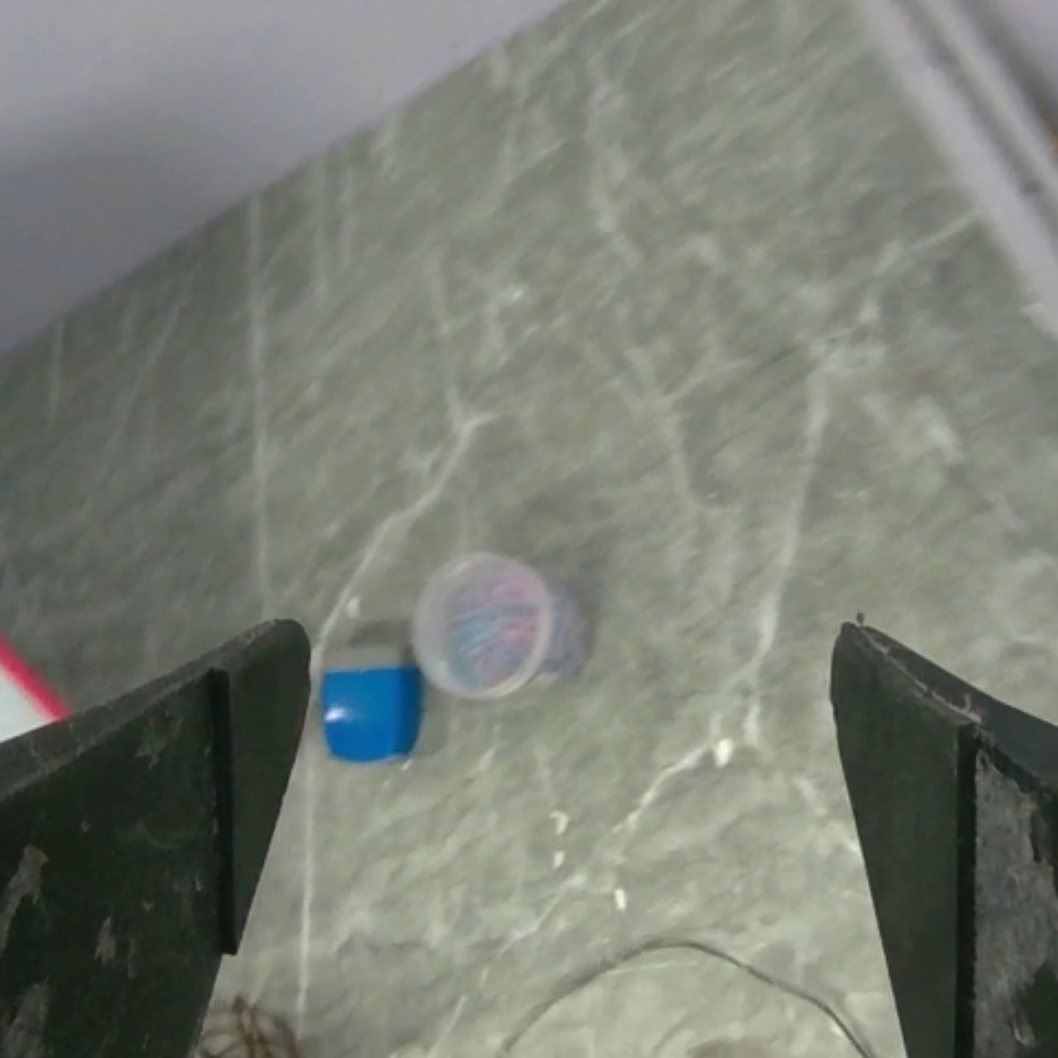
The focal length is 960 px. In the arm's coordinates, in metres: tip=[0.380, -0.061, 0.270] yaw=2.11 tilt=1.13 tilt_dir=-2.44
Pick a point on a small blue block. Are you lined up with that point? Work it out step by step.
Small blue block: pixel (371, 693)
Where the gripper would land if it went straight down: (801, 711)
Offset right in the picture ≈ -0.190 m
Offset up in the picture ≈ 0.009 m
Picture right, in the arm's axes = (cos(yaw), sin(yaw)) = (cos(2.11), sin(2.11)) = (-0.513, 0.858)
Picture up, in the arm's axes = (-sin(yaw), cos(yaw)) = (-0.858, -0.513)
Move = offset right * picture right + offset up * picture up = -0.190 * (-0.513, 0.858) + 0.009 * (-0.858, -0.513) = (0.090, -0.168) m
New position = tip + move = (0.380, -0.061) + (0.090, -0.168) = (0.470, -0.229) m
Distance to move = sqrt(0.090^2 + (-0.168)^2) = 0.191 m
Lined up (within 0.02 m)? 0.191 >= 0.02, so no
